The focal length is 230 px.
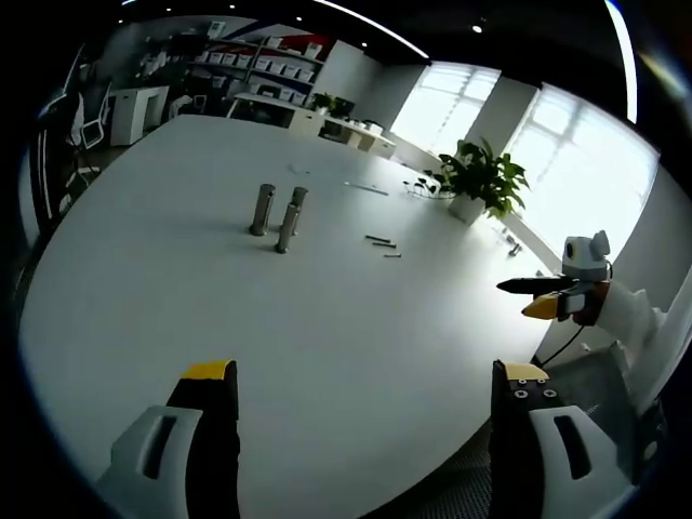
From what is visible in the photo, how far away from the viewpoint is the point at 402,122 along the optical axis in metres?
3.615

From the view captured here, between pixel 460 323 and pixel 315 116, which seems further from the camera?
pixel 315 116

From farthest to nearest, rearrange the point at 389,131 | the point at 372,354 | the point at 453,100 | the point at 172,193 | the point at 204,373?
the point at 389,131, the point at 453,100, the point at 172,193, the point at 372,354, the point at 204,373

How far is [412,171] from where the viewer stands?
4.280 ft

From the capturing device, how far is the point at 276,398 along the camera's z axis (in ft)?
0.476

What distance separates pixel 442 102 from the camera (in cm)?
288.8

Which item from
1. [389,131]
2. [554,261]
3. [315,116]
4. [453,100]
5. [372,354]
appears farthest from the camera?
[389,131]

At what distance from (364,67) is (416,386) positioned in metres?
6.017

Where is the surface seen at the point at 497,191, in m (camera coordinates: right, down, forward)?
(0.550, -0.293, 0.771)

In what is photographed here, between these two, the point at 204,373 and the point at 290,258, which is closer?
the point at 204,373

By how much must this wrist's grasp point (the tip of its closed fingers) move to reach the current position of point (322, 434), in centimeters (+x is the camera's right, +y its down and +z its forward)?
(-3.2, 6.9, 2.2)

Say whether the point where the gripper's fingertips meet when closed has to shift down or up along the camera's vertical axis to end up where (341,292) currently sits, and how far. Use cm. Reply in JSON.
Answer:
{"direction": "up", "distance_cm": 2.6}

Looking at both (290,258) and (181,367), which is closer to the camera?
(181,367)

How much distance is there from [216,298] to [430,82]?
4.569m

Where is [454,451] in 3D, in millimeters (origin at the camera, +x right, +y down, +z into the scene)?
(92, 184, 156)

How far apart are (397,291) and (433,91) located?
4.252m

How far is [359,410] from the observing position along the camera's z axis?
0.165 metres

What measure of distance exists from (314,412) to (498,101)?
3434mm

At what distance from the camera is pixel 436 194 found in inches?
40.39

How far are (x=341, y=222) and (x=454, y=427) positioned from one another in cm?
35.3

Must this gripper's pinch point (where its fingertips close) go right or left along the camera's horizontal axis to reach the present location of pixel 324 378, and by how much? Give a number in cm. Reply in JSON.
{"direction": "left", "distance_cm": 3.4}

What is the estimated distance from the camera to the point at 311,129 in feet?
8.273

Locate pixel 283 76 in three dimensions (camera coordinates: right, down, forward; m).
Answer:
(-1.656, -4.053, 3.476)

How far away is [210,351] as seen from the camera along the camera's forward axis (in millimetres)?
145

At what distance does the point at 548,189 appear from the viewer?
1.768 meters

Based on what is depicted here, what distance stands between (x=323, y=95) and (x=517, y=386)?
3.616 metres

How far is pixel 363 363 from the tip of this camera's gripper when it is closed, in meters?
0.096
